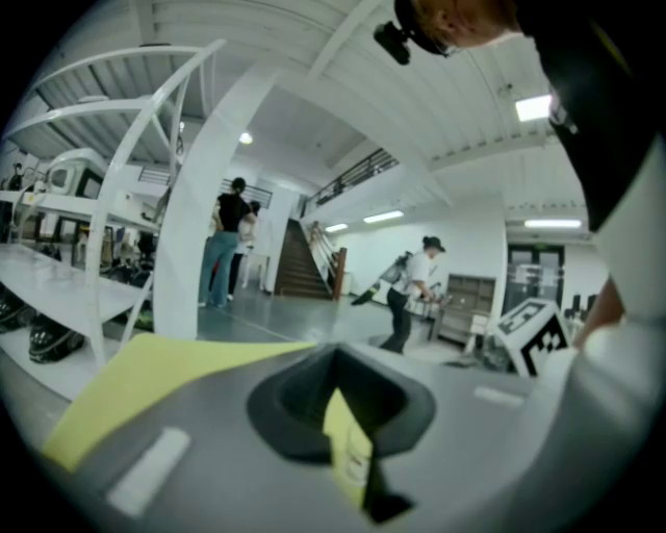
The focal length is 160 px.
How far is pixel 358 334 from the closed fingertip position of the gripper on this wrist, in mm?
1702

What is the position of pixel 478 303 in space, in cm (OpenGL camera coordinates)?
(234.3, -60.6, -198.6)

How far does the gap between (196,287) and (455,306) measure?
341.7 cm

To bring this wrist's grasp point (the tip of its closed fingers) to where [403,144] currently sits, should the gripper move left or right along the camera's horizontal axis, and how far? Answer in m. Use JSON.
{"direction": "right", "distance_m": 0.857}

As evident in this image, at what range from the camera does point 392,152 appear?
5.498ft

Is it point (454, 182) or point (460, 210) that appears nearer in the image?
point (454, 182)

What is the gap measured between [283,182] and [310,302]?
5.862m

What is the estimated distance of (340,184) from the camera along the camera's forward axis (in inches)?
179.65

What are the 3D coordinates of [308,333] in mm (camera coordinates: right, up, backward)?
(-250, -666, -1467)

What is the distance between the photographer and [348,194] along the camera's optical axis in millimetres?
3596

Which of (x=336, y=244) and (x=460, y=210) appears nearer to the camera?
(x=460, y=210)

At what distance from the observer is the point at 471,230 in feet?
7.408

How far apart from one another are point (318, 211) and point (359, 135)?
2.829m

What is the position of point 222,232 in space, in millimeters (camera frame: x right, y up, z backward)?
(-1243, 375, -1514)

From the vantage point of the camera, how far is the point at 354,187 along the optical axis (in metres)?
3.427

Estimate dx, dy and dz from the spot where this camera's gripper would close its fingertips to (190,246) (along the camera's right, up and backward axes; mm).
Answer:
(-846, 171, -620)

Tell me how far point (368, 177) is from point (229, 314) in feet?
12.762

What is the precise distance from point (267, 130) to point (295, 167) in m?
1.757

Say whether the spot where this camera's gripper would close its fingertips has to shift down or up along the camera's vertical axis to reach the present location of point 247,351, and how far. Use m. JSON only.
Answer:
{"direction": "down", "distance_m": 0.206}

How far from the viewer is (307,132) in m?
4.262

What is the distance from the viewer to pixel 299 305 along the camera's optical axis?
242.7 cm

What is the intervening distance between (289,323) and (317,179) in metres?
6.214

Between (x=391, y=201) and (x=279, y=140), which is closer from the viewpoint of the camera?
(x=391, y=201)

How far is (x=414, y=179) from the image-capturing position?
7.299ft

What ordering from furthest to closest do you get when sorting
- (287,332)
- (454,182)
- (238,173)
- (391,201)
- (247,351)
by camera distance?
(238,173) > (391,201) > (454,182) > (287,332) > (247,351)

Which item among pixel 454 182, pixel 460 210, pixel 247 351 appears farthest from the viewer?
pixel 460 210

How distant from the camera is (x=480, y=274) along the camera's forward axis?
2061 millimetres
